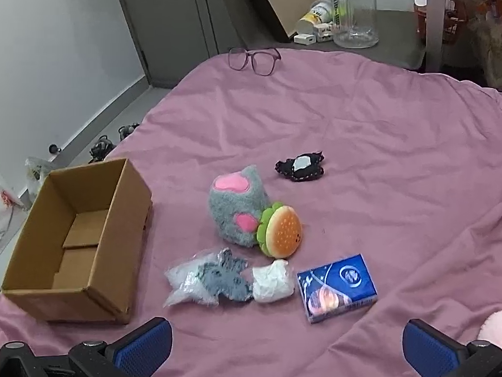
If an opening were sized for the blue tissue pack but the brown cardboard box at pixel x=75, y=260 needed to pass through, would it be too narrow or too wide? too narrow
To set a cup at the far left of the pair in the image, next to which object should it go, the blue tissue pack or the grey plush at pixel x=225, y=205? the grey plush
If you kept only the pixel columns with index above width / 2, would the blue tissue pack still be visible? yes
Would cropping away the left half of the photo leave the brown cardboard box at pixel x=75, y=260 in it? no
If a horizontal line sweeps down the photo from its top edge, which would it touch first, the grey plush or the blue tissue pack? the grey plush
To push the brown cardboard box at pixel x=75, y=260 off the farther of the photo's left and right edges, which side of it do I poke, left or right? left
